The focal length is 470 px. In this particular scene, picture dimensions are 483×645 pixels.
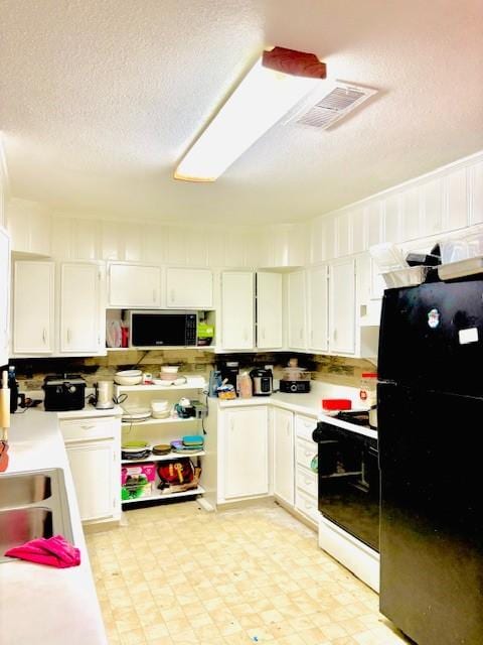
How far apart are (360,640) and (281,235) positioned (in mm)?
3078

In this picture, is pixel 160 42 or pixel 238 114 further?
pixel 238 114

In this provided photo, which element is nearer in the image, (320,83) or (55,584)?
(55,584)

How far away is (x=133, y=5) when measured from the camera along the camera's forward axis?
1.36 meters

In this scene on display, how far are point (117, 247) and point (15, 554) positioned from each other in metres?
2.96

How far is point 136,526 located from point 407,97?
345cm

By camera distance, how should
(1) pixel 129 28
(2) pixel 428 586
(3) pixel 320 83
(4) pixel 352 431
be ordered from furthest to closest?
(4) pixel 352 431 → (2) pixel 428 586 → (3) pixel 320 83 → (1) pixel 129 28

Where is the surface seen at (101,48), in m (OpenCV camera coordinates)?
(-0.47, -0.92, 1.57)

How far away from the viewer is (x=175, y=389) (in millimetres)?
4301

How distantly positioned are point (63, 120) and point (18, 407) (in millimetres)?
2451

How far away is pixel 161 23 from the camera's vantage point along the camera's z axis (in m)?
1.45

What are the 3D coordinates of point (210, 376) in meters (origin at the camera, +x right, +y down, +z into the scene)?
(-0.28, 0.49, 4.30)

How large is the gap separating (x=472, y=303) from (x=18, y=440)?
249 centimetres

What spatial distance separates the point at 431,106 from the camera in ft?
6.42

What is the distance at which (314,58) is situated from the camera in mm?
1608

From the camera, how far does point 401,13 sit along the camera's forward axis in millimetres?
1394

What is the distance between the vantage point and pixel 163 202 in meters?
3.46

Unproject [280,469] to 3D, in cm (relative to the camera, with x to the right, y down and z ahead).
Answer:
(33, 127, 404)

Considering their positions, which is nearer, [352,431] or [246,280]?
[352,431]

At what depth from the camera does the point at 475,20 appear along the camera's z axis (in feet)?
4.67

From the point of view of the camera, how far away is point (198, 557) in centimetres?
321

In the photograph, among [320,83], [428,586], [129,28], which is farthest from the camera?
[428,586]

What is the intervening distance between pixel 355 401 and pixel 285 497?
1008 millimetres
